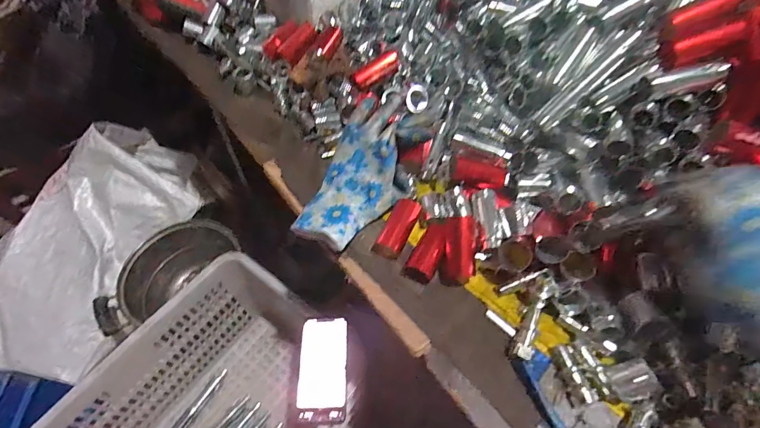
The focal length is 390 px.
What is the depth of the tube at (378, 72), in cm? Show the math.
Opposite edges: (353, 84), (398, 55)
True span across the line of sight ≈ 7.1 cm
Apparent span = √((398 − 353)² + (84 − 55)²) = 54 px
Depth = focal length × true span / apparent span = 390 × 7.1 / 54 = 51.3 cm
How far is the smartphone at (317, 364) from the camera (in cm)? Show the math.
Opposite edges: (321, 318), (321, 425)
True span across the line of sight ≈ 17.0 cm
Apparent span = 425 − 318 = 107 px
Depth = focal length × true span / apparent span = 390 × 17.0 / 107 = 62.0 cm
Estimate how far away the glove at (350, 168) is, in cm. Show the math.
Opposite edges: (399, 97), (321, 243)
True span across the line of sight ≈ 18.7 cm
Apparent span = √((399 − 321)² + (243 − 97)²) = 166 px
Depth = focal length × true span / apparent span = 390 × 18.7 / 166 = 43.9 cm
